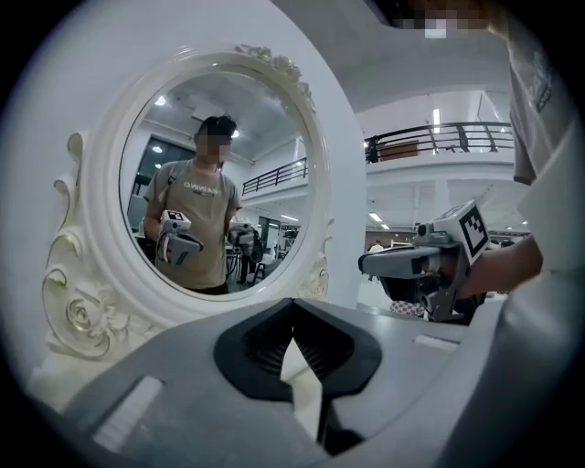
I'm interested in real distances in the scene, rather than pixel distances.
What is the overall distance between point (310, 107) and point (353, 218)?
56.7 centimetres

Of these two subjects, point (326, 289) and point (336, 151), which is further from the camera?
point (336, 151)

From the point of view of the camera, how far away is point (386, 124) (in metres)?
2.707

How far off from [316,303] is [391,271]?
0.370 feet

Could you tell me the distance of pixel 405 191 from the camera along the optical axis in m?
2.766

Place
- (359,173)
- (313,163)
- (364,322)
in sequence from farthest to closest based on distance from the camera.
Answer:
(359,173) > (313,163) > (364,322)

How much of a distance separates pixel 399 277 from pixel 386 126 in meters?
4.515

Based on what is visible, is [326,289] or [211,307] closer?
[211,307]

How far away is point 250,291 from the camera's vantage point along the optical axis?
282 millimetres

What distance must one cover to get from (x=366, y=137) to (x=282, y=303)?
452.8cm

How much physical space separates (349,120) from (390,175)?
2.406 meters

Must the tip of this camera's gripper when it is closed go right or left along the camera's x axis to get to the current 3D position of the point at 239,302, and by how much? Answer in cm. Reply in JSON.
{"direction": "left", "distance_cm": 11.4}

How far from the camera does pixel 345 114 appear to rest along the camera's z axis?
70.3cm

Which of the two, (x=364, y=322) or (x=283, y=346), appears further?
(x=283, y=346)

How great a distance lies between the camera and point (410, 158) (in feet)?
6.734

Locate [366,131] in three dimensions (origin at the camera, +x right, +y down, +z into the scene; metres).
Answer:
(2.057, -2.778, 3.050)

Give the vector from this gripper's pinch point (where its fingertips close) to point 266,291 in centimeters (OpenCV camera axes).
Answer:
(-6.7, 8.1, 18.1)

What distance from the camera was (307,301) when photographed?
0.332ft

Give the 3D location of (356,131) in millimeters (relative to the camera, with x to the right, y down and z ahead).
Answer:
(500, -780, 877)

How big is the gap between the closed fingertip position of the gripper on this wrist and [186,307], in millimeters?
191

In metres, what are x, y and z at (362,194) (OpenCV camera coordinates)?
(0.485, -0.258, 0.883)

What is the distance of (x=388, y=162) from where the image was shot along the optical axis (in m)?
2.410

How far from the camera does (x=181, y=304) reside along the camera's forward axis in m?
0.160

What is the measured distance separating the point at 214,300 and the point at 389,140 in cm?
422.0

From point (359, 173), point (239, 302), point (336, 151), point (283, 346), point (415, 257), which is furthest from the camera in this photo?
point (359, 173)

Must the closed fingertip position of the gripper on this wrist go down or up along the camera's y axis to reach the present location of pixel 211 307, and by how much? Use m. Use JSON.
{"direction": "down", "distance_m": 0.078}

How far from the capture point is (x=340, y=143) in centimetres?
58.6
